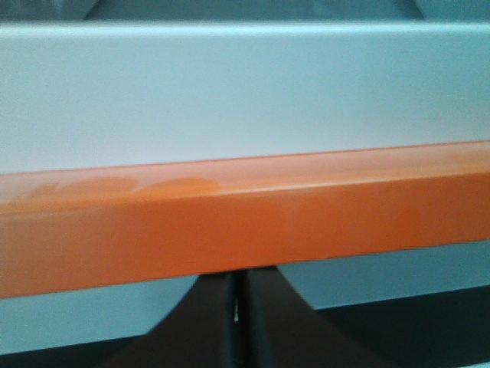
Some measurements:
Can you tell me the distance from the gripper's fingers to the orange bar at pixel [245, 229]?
3.6 cm
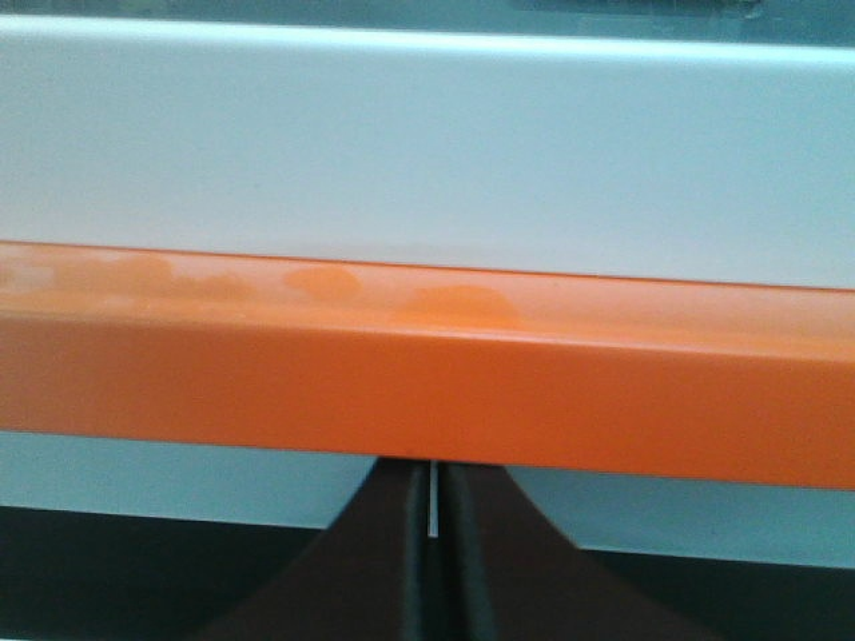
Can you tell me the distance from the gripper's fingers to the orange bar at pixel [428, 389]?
3.0 cm
